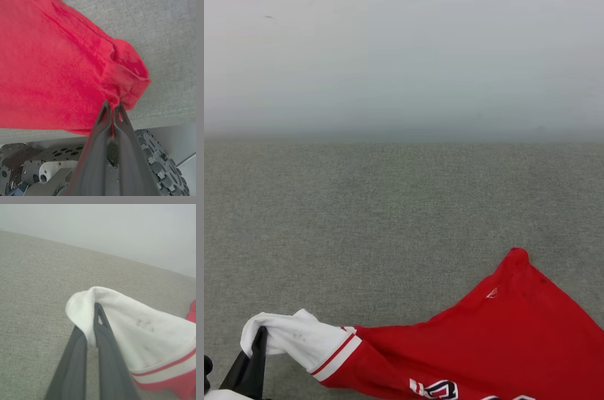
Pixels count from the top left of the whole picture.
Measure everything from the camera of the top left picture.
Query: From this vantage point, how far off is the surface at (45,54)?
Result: 0.139 m
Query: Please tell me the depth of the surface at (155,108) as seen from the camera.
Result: 0.129 m
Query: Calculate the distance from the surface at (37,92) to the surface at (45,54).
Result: 0.044 m
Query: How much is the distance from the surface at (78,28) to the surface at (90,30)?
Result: 0.012 m
